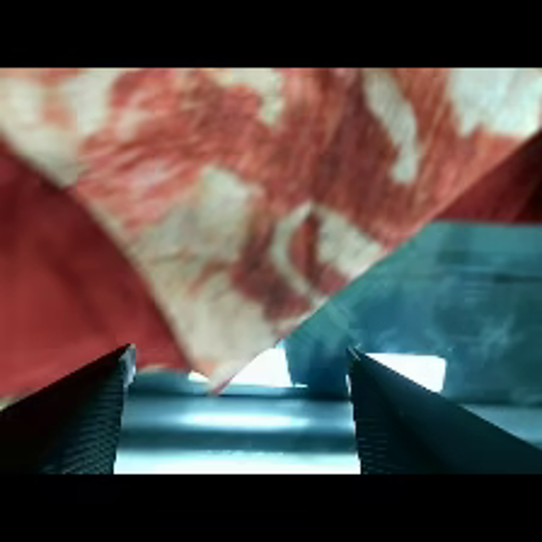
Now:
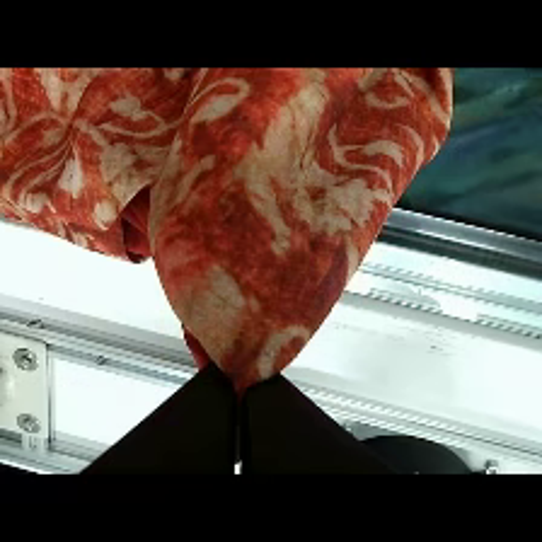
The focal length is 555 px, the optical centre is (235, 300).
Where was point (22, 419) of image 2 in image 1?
out of view
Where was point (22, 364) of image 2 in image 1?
out of view
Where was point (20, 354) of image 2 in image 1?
out of view
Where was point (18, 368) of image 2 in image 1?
out of view
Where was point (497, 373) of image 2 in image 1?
out of view
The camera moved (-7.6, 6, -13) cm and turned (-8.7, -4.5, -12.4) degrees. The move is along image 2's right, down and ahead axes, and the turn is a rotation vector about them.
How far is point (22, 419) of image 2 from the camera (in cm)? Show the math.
In image 1: out of view, so can't triangulate
Estimated depth ≈ 48.3 cm
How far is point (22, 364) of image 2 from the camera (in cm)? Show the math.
In image 1: out of view, so can't triangulate
Estimated depth ≈ 44.7 cm
